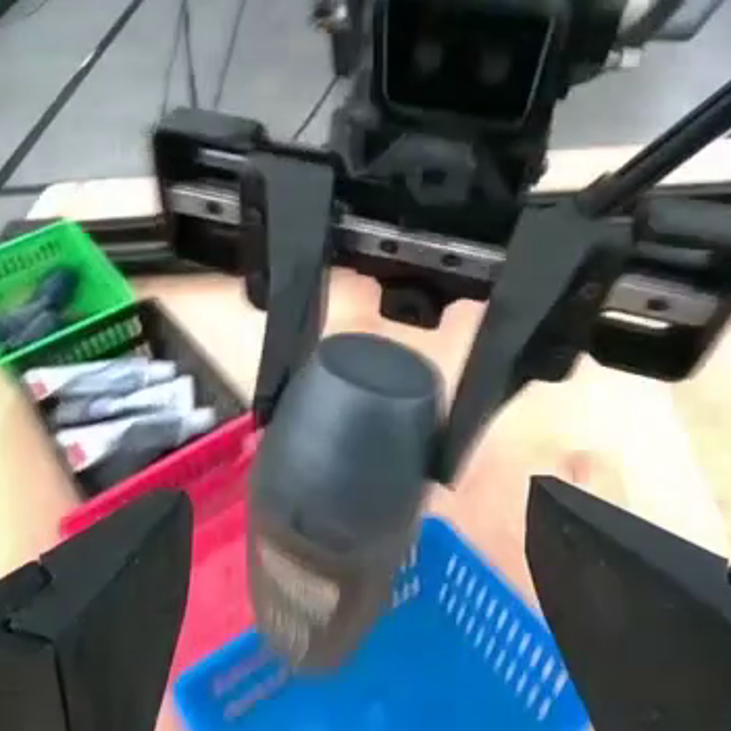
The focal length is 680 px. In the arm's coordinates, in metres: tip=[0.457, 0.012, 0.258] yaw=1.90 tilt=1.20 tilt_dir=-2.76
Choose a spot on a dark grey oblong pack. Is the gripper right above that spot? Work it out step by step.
Dark grey oblong pack: at (340, 490)
Where the gripper would land: below the image
Offset right in the image ≈ -0.003 m
Offset up in the image ≈ 0.021 m
Image right, in the arm's axes = (cos(yaw), sin(yaw)) = (cos(1.90), sin(1.90)) = (-0.323, 0.946)
Image up, in the arm's axes = (-sin(yaw), cos(yaw)) = (-0.946, -0.323)
Move = offset right × image right + offset up × image up = -0.003 × (-0.323, 0.946) + 0.021 × (-0.946, -0.323) = (-0.019, -0.010) m
Goal = tip + move = (0.457, 0.012) + (-0.019, -0.010) = (0.438, 0.002) m
Length of the move = √((-0.019)² + (-0.010)²) = 0.021 m
Lined up (within 0.02 m)? 0.021 ≥ 0.02, so no
